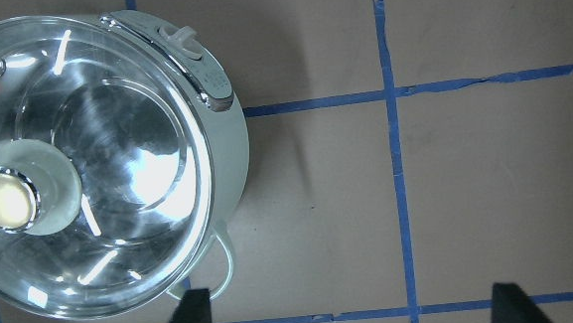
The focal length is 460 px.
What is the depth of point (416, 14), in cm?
43.6
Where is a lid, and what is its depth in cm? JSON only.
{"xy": [104, 179], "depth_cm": 44.8}
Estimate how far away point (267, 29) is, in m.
0.45
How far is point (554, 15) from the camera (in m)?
0.43
